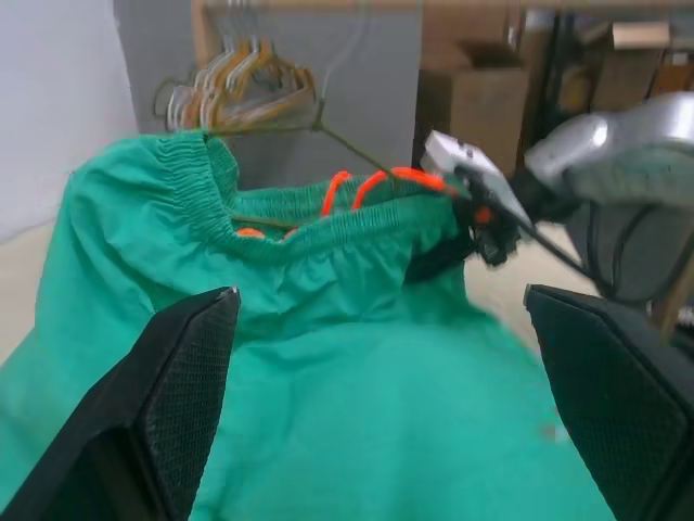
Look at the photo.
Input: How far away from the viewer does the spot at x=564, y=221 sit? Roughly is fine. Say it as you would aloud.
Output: Fourteen inches
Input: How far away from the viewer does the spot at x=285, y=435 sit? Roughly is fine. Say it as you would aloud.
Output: Ten inches
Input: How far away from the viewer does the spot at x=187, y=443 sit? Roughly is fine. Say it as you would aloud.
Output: Three inches
